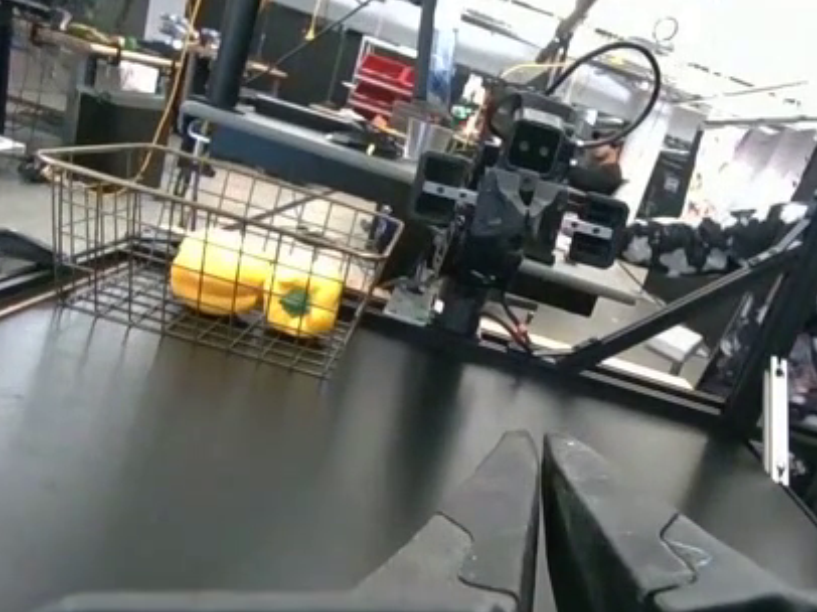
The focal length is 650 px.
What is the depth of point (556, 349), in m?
0.779
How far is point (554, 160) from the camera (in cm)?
57.4
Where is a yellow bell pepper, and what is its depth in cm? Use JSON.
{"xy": [222, 274], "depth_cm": 58.9}
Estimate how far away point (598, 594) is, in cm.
7.1
